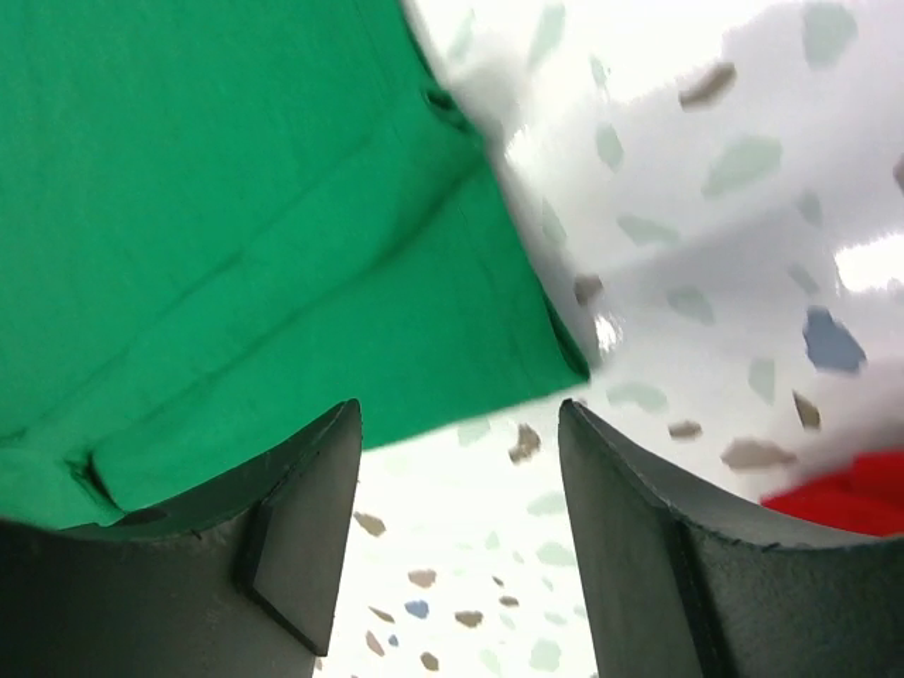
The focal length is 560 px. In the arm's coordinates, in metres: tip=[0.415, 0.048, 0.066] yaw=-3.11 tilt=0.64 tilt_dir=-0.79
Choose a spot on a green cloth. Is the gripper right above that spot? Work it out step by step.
Green cloth: at (252, 236)
Spot straight below the gripper: (530, 341)
Gap right in the image ≈ -0.123 m
Gap up in the image ≈ 0.025 m
Image right, in the arm's axes = (cos(yaw), sin(yaw)) = (cos(-3.11), sin(-3.11)) = (-1.000, -0.032)
Image up, in the arm's axes = (-sin(yaw), cos(yaw)) = (0.032, -1.000)
Move = gap right × image right + gap up × image up = -0.123 × (-1.000, -0.032) + 0.025 × (0.032, -1.000) = (0.124, -0.021) m
New position = tip + move = (0.415, 0.048) + (0.124, -0.021) = (0.539, 0.027) m
Length of the move = √(0.124² + (-0.021)²) = 0.126 m
Lined up (within 0.02 m)? 0.126 ≥ 0.02, so no
